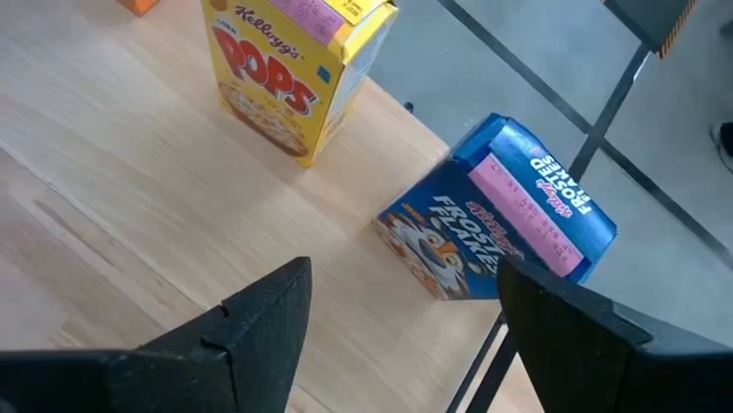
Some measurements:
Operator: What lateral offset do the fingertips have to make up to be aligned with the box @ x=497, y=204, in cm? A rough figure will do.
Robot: 4 cm right
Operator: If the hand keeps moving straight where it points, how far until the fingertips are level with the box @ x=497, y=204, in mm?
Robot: Approx. 38 mm
